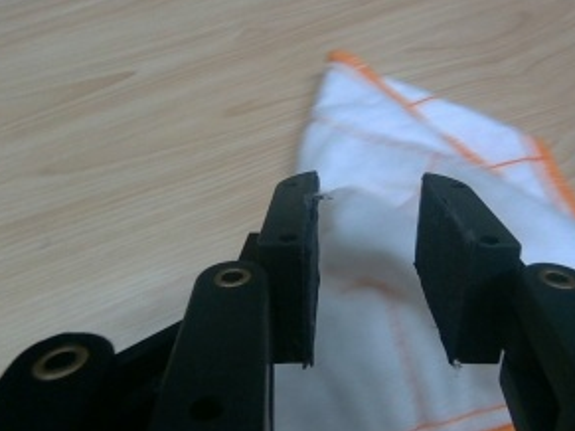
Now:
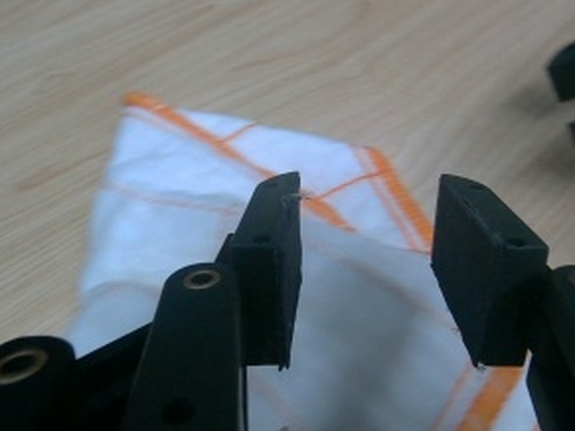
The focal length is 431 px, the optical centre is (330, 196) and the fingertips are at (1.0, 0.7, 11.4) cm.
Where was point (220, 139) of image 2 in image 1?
[408, 103]
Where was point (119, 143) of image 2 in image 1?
[326, 89]
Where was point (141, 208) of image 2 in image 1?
[353, 142]
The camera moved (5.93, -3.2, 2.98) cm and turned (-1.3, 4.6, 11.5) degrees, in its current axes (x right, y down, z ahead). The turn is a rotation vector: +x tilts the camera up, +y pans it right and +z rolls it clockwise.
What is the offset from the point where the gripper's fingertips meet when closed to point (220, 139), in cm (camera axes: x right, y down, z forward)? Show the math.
Same point in image 1: (408, 103)
Lens distortion: small
Without the rotation = (408, 103) rotated by (1.3, -4.6, -11.5) degrees = (352, 83)
Parallax in x = 352 - 220 = 132 px
Pixels from centre = 352 - 330 = 22 px
Depth = (focal length * move right - pixels from centre * move ahead) / parallax = (431 * 5.93 - 22 * 2.98) / 132 = (2555.83 - 65.56) / 132 = 2490.27 / 132 = 18.9 cm
Right of the camera = (x - centre x) * depth / focal length = (220 - 330) * 18.9 / 431 = -4.8 cm
Down from the camera = (y - centre y) * depth / focal length = (139 - 196) * 18.9 / 431 = -2.5 cm
Offset = (right, down, depth) - fingertips = (-4.8, -2.5, 18.9) - (1.0, 0.7, 11.4) = (-5.8, -3.2, 7.5) cm
Is that point where the fingertips would close? no
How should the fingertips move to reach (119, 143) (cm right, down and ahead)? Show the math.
Same point in image 1: (326, 89)
Lens distortion: small
Without the rotation = (326, 89) rotated by (1.3, -4.6, -11.5) degrees = (269, 84)
Parallax in x = 269 - 119 = 150 px
Pixels from centre = 269 - 330 = -61 px
Depth = (focal length * move right - pixels from centre * move ahead) / parallax = (431 * 5.93 - (-61) * 2.98) / 150 = (2555.83 - (-181.78)) / 150 = 2737.61 / 150 = 18.3 cm
Right of the camera = (x - centre x) * depth / focal length = (119 - 330) * 18.3 / 431 = -9.0 cm
Down from the camera = (y - centre y) * depth / focal length = (143 - 196) * 18.3 / 431 = -2.3 cm
Offset = (right, down, depth) - fingertips = (-9.0, -2.3, 18.3) - (1.0, 0.7, 11.4) = (-10.0, -3.0, 6.9) cm
Is that point where the fingertips would close? no
